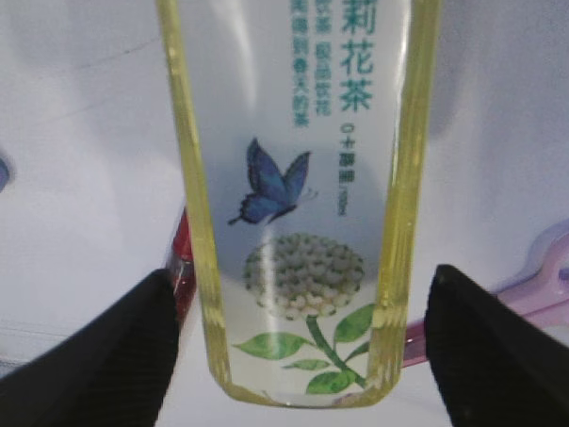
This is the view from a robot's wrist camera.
Which way would a fan aimed from the yellow bottle at (300, 73) at the pink scissors at (547, 299) push the air, right or left as seen by the camera? -> right
Calling sorted(objects, key=lambda o: o.y) on pixel coordinates with y pointing down, which is first, the pink scissors at (547, 299) or the yellow bottle at (300, 73)? -> the yellow bottle
In a 1x2 grid whose cells are indexed by decreasing x, which cell contains the pink scissors at (547, 299), column 1 or column 0? -> column 0
If y grows downward from the top of the photo, does the yellow bottle at (300, 73) have a bigger y than the pink scissors at (547, 299)? -> no
